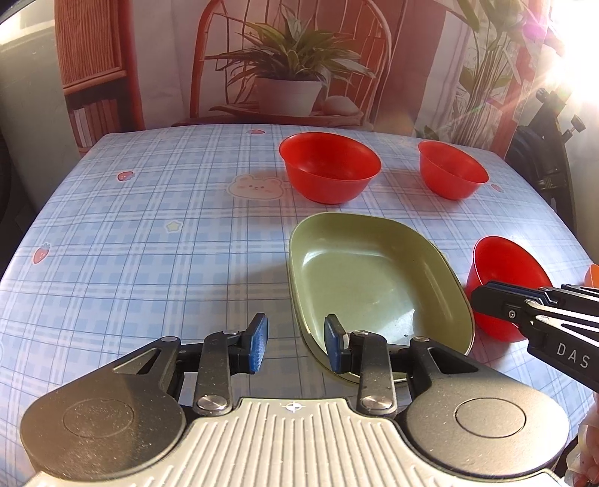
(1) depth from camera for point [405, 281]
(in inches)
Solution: 9.0 inches.
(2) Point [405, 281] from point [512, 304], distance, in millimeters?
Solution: 100 millimeters.
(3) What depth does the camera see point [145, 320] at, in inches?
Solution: 7.7 inches.
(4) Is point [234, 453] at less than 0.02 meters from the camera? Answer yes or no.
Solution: No.
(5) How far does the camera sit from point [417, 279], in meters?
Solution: 0.224 meters.
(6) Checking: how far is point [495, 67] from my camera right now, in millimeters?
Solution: 460 millimeters.
